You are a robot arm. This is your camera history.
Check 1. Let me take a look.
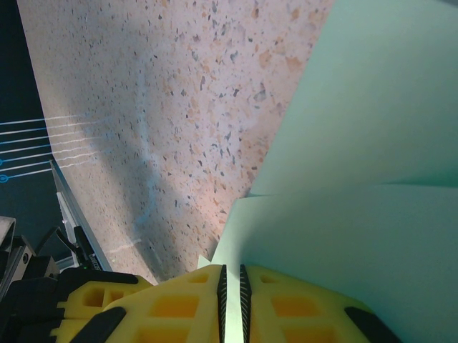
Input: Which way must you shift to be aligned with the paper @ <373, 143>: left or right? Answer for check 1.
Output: Right.
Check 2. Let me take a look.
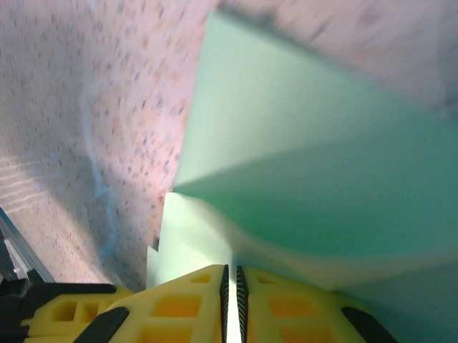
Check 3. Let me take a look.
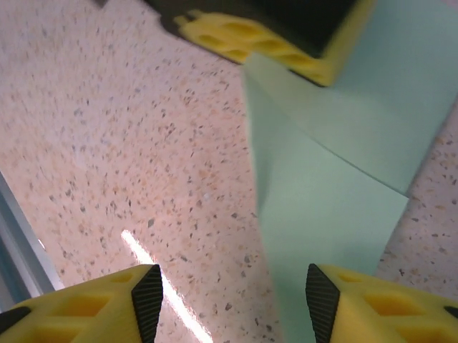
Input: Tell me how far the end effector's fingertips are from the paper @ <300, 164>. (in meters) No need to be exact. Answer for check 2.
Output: 0.05 m.
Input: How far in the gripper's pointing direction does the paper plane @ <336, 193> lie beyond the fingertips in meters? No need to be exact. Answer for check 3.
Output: 0.05 m.
